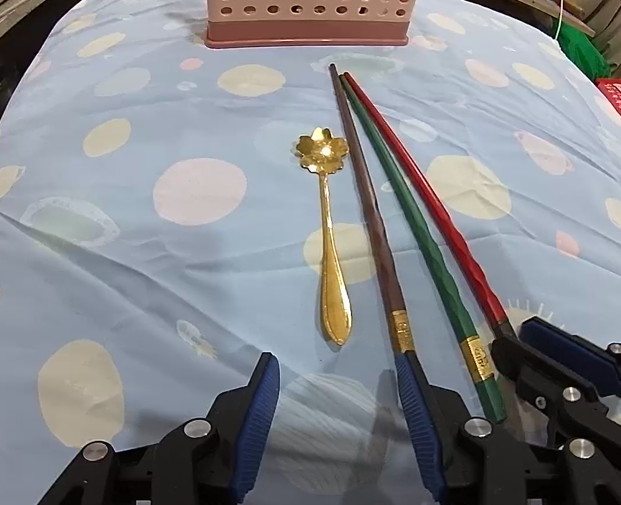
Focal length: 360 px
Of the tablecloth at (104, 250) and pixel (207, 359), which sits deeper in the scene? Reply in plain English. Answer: Between the tablecloth at (104, 250) and pixel (207, 359), the more distant from the lens is the tablecloth at (104, 250).
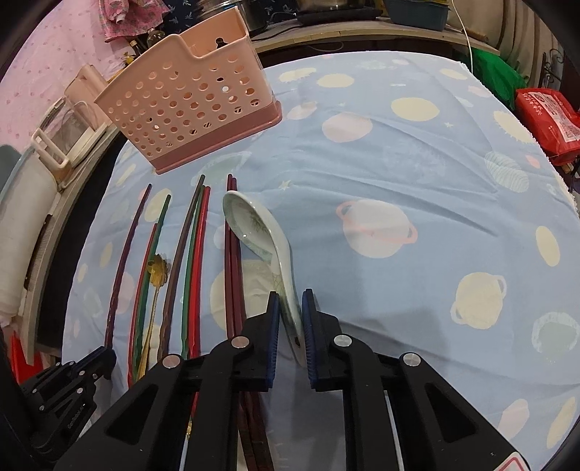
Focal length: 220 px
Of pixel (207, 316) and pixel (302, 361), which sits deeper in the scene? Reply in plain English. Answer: Between pixel (207, 316) and pixel (302, 361), the more distant from the lens is pixel (207, 316).
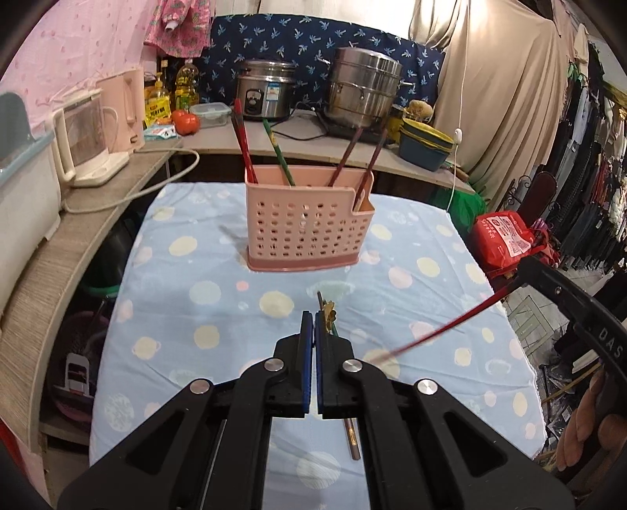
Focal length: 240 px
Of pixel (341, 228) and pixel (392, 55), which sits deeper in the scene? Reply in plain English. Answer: Between pixel (341, 228) and pixel (392, 55), the more distant from the lens is pixel (392, 55).
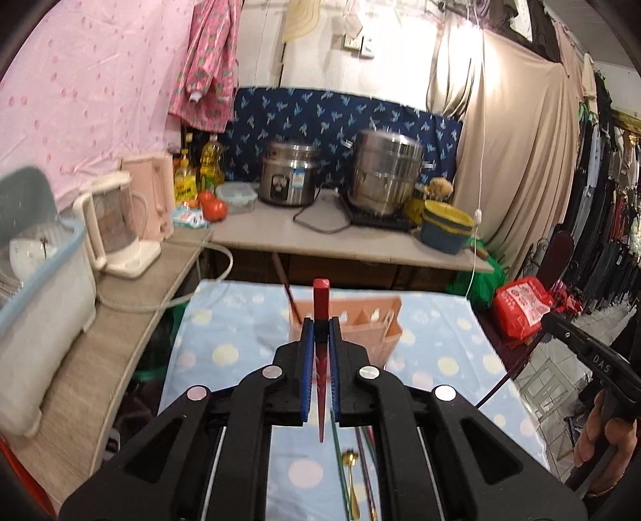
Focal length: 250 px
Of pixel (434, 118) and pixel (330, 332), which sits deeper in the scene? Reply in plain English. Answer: Between pixel (434, 118) and pixel (330, 332), the more distant from the lens is pixel (434, 118).
